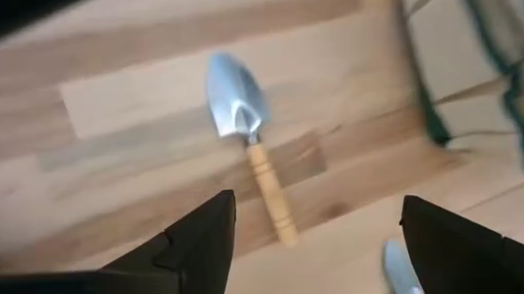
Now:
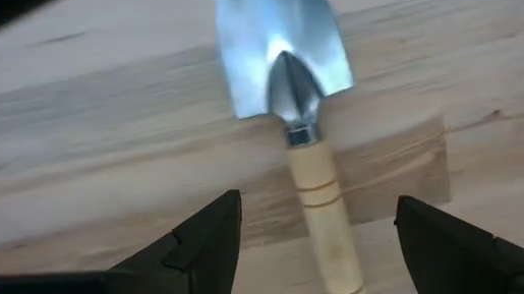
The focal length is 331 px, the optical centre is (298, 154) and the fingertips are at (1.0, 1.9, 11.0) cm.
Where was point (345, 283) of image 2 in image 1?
[280, 211]
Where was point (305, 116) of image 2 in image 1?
[252, 132]
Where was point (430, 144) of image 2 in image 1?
[312, 143]
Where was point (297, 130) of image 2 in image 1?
[249, 139]
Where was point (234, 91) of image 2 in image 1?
[218, 124]
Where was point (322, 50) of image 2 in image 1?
[257, 103]
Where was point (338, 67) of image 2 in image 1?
[265, 110]
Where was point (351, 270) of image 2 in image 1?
[282, 205]
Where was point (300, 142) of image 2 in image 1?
[251, 144]
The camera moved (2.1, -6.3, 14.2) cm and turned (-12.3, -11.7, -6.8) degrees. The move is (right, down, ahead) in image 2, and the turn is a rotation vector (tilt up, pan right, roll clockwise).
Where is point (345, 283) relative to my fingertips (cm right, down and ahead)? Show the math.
Match in image 1: (280, 211)
Lens distortion: small
Corrected for the turn = (280, 211) rotated by (12.3, 11.7, 6.8) degrees = (345, 141)
Shift in y = 141 - 283 = -142 px
Pixels from centre = 141 - 154 = -13 px
Depth = (focal length · move down - pixels from centre · move ahead) / shift = (331 · (-6.3) - (-13) · 14.2) / (-142) = (-2085.3 - (-184.6)) / (-142) = -1900.7 / (-142) = 13.4 cm
Right of the camera = (x - centre x) · depth / focal length = (345 - 298) · 13.4 / 331 = 1.9 cm
Down from the camera = (y - centre y) · depth / focal length = (283 - 154) · 13.4 / 331 = 5.2 cm
Offset = (right, down, depth) - fingertips = (1.9, 5.2, 13.4) - (1.0, 1.9, 11.0) = (0.9, 3.3, 2.4) cm
Between the fingers? no
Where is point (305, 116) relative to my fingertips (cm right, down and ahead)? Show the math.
Match in image 1: (252, 132)
Lens distortion: small
Corrected for the turn = (252, 132) rotated by (12.3, 11.7, 6.8) degrees = (327, 57)
Shift in y = 57 - 116 = -59 px
Pixels from centre = 57 - 154 = -97 px
Depth = (focal length · move down - pixels from centre · move ahead) / shift = (331 · (-6.3) - (-97) · 14.2) / (-59) = (-2085.3 - (-1377.4)) / (-59) = -707.9 / (-59) = 12.0 cm
Right of the camera = (x - centre x) · depth / focal length = (305 - 298) · 12.0 / 331 = 0.3 cm
Down from the camera = (y - centre y) · depth / focal length = (116 - 154) · 12.0 / 331 = -1.4 cm
Offset = (right, down, depth) - fingertips = (0.3, -1.4, 12.0) - (1.0, 1.9, 11.0) = (-0.7, -3.3, 1.0) cm
Between the fingers? no
